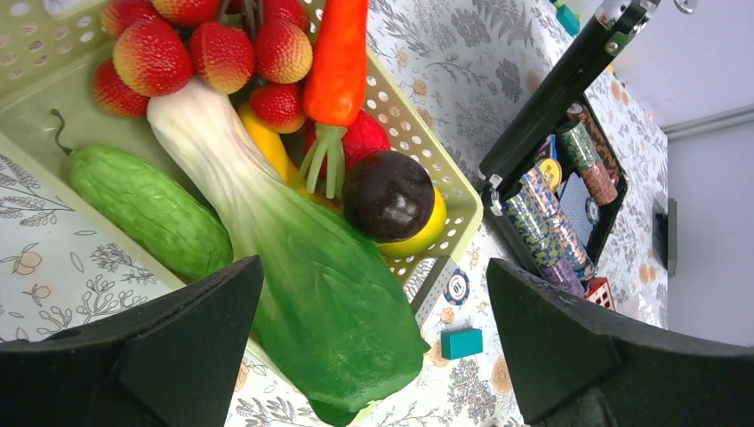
the carrot near (336, 79) forward separation from the fingertips along the approach axis: 5.8 inches
end effector approach distance the red fruit near (150, 53): 4.4 inches
the round yellow fruit near (394, 253) horizontal side vs hand: right
